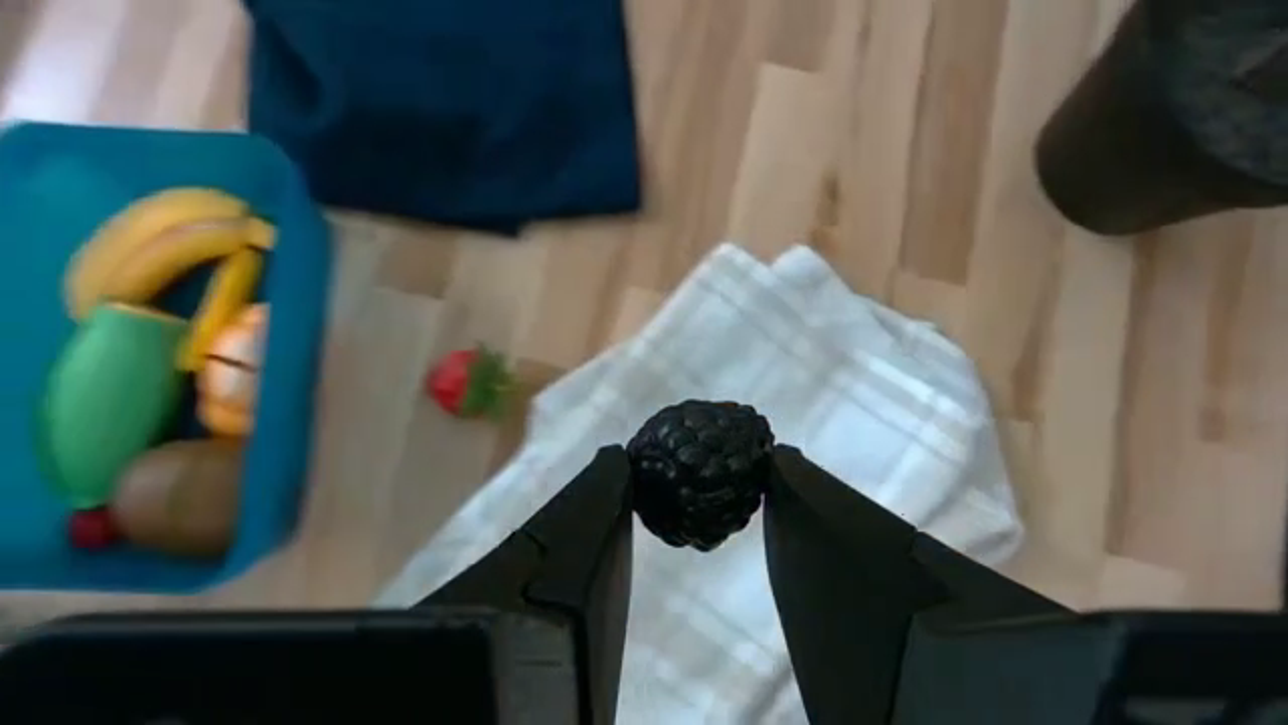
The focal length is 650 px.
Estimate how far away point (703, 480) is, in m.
0.098
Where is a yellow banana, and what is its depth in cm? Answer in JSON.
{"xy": [149, 228], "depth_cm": 29.6}
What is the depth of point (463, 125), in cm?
33.4
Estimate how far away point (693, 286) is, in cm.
31.6
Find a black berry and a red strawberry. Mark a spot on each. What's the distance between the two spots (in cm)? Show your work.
Black berry: pixel (701, 474), depth ≈ 9.8 cm
Red strawberry: pixel (463, 379), depth ≈ 29.5 cm
Offset across the image ≈ 9.2 cm
Depth offset = 29.5 - 9.8 = 19.7 cm
Total distance = √(offset across the image² + depth offset²) = √(9.2² + 19.7²) = 21.7 cm
